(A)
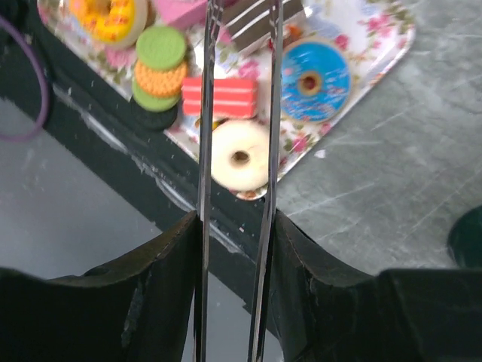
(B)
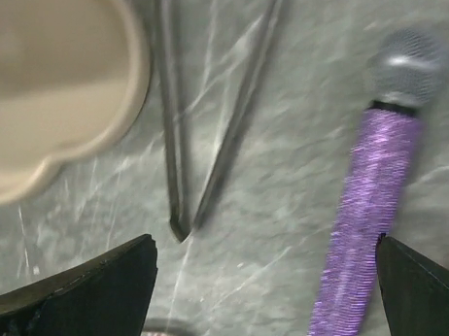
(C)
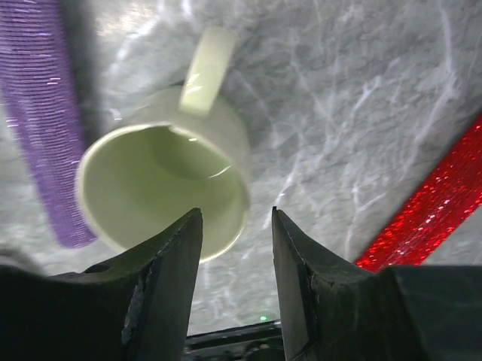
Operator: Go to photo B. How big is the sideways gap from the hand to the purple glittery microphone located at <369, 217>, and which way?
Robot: 0.069 m right.
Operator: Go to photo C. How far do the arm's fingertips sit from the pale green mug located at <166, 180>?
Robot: 0.096 m.
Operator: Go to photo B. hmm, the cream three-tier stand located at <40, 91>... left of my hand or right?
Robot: Left.
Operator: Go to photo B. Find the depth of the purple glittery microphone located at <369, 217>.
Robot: 0.271 m.
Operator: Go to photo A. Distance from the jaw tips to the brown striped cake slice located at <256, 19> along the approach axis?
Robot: 0.169 m.
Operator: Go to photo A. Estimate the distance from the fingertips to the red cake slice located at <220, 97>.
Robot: 0.146 m.
